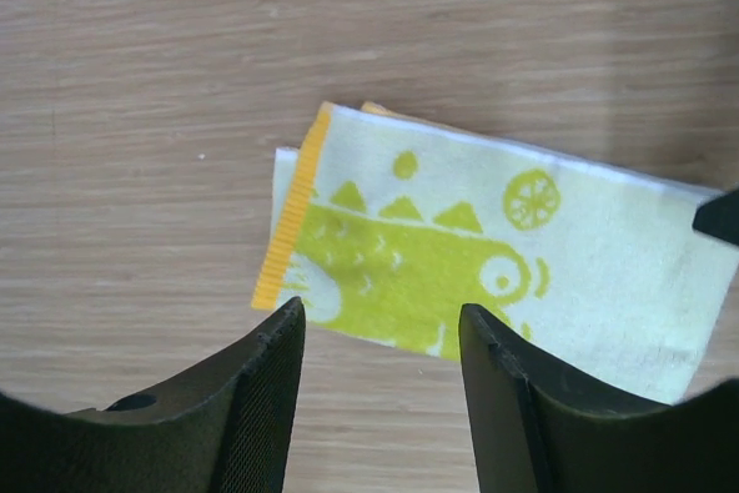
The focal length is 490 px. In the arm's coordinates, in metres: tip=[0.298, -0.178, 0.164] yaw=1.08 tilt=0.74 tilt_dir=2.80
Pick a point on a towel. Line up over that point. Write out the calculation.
Towel: pixel (413, 221)
Spot straight below the gripper: (420, 254)
Gap right in the image ≈ -0.003 m
Gap up in the image ≈ 0.019 m
Image right, in the arm's axes = (cos(yaw), sin(yaw)) = (cos(1.08), sin(1.08)) = (0.471, 0.882)
Image up, in the arm's axes = (-sin(yaw), cos(yaw)) = (-0.882, 0.471)
Move = gap right * image right + gap up * image up = -0.003 * (0.471, 0.882) + 0.019 * (-0.882, 0.471) = (-0.018, 0.006) m
Target = tip + move = (0.298, -0.178) + (-0.018, 0.006) = (0.280, -0.172) m
Distance to move = sqrt((-0.018)^2 + 0.006^2) = 0.019 m
Lined up to begin with (within 0.02 m)? 0.019 < 0.02, so yes
